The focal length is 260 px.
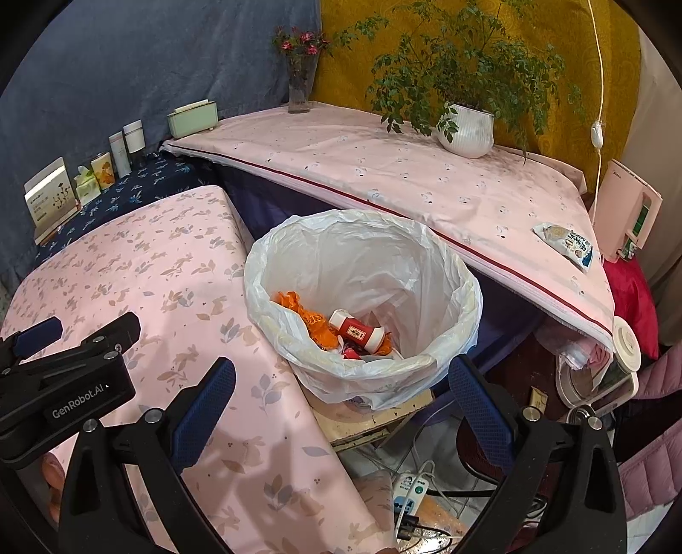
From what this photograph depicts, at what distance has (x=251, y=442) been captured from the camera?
171 millimetres

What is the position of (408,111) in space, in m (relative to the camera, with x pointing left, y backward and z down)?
(-0.165, -0.541, -0.437)

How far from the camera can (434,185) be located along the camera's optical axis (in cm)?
42.2

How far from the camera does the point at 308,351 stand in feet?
0.682

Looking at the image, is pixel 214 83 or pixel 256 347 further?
pixel 214 83

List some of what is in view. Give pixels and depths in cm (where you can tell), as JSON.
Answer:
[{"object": "red-and-white bottle", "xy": [358, 333], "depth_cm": 41.4}, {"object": "long pink shelf", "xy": [405, 179], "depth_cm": 42.9}, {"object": "white bag", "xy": [362, 298], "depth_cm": 46.4}, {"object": "orange wrapper", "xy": [307, 318]}, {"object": "snack packet", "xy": [565, 245], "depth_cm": 29.8}, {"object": "potted plant", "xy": [467, 128], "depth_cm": 51.8}]

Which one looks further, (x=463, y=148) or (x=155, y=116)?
(x=155, y=116)

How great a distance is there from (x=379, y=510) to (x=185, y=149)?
3.246 ft

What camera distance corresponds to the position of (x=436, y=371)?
21.0 cm

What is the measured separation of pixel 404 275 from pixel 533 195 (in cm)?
39.7

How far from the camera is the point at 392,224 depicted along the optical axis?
360mm

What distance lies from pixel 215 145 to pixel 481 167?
0.689 metres

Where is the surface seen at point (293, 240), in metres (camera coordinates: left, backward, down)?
(0.066, -0.343, -0.061)

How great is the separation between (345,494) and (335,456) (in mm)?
34

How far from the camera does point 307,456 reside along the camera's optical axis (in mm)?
167

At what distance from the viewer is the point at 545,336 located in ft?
1.219

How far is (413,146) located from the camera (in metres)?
0.598

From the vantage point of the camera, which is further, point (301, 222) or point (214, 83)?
point (214, 83)
